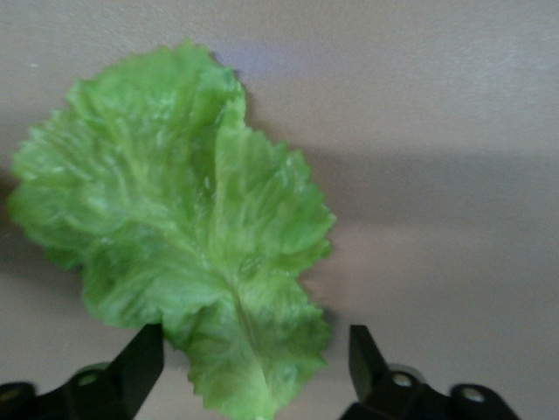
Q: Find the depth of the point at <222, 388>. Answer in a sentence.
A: The camera is 14.4 cm from the point at <222, 388>.
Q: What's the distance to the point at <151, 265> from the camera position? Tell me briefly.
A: 13.7 cm from the camera.
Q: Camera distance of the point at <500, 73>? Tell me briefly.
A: 13.1 cm from the camera.
